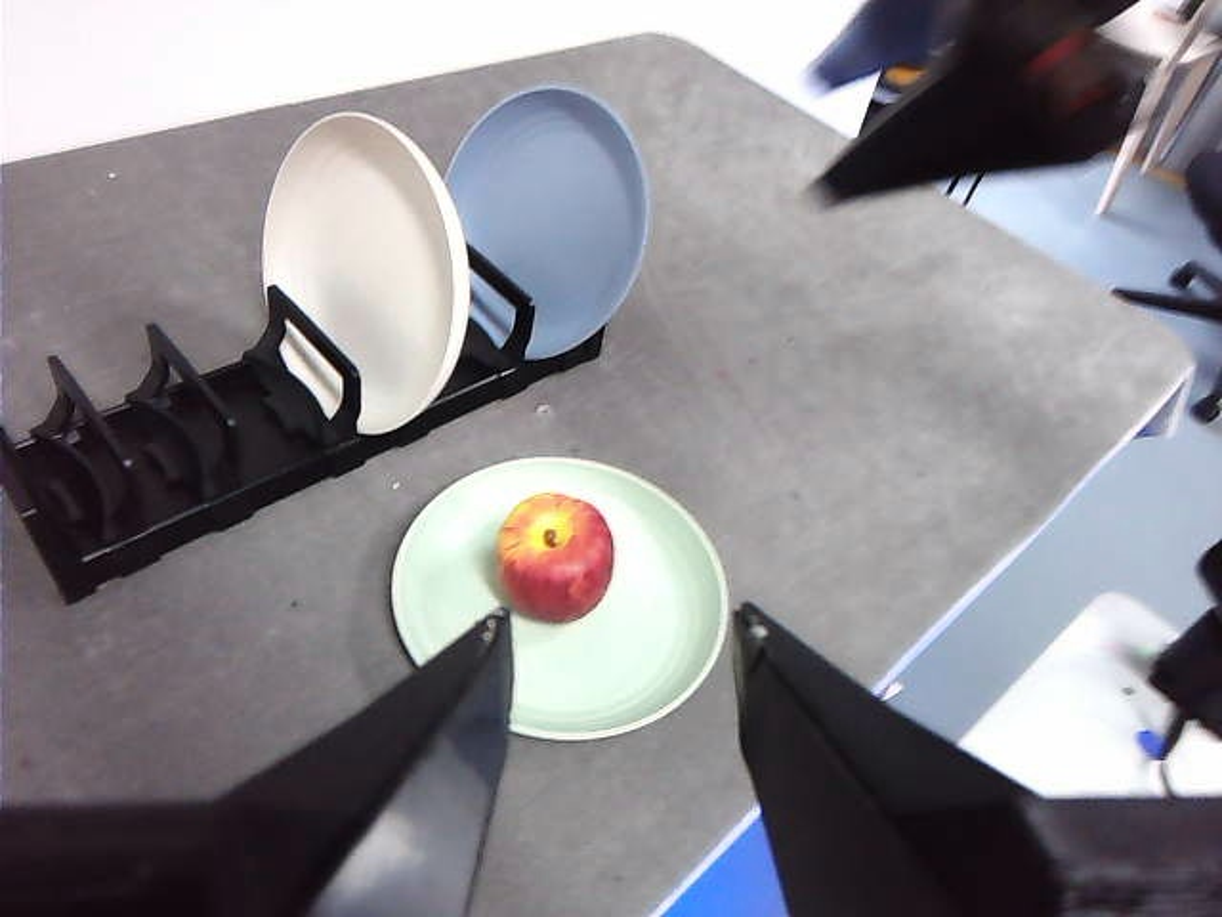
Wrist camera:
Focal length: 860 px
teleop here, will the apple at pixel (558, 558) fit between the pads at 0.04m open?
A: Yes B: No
B
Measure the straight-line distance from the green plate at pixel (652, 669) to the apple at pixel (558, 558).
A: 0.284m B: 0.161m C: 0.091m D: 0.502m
C
